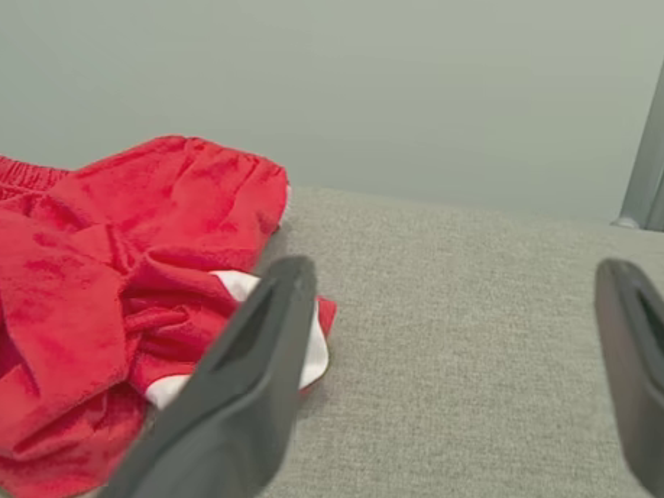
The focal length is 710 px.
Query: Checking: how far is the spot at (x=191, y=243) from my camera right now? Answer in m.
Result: 0.328m
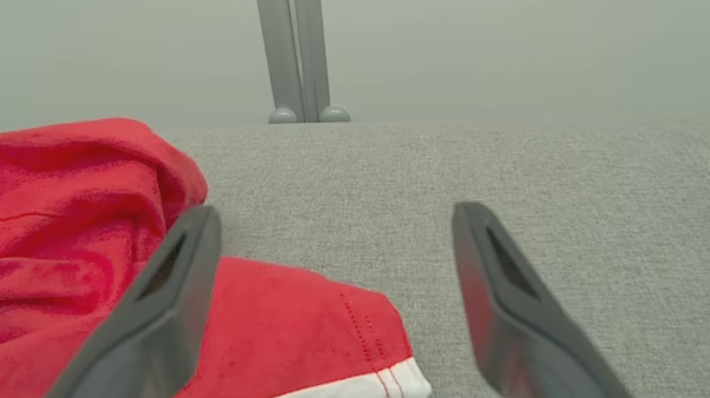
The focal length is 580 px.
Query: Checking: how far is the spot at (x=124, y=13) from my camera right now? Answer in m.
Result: 0.698m
